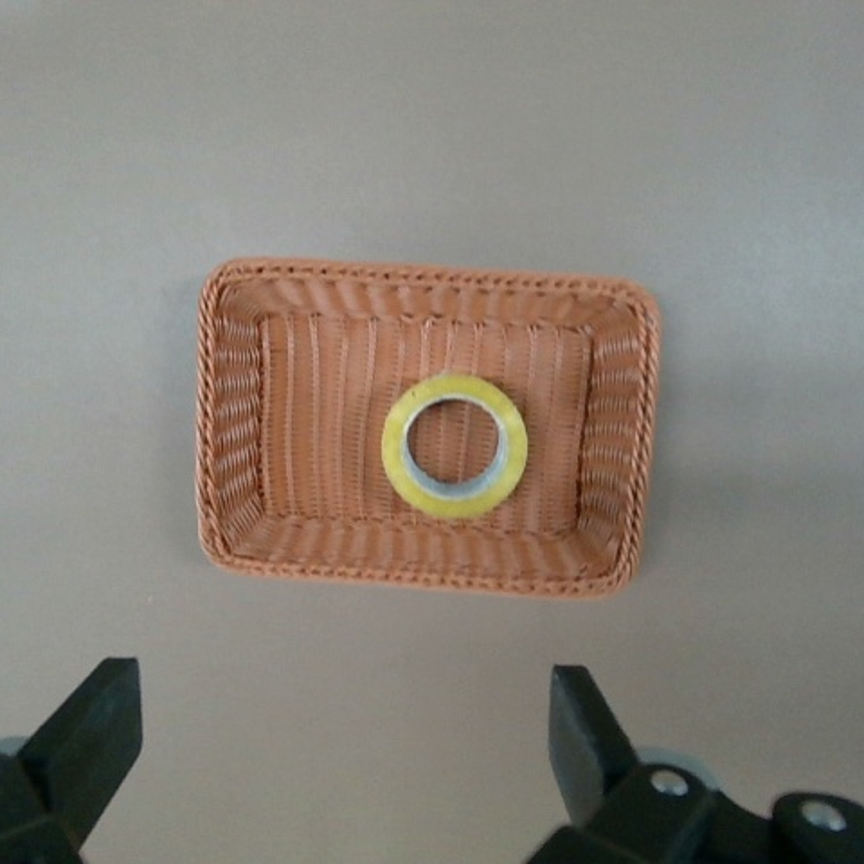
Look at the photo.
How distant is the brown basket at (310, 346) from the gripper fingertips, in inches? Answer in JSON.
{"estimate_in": 17.5}
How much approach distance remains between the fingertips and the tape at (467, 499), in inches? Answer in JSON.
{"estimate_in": 14.9}
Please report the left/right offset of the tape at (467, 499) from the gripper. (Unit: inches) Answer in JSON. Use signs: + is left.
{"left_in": -2.7}
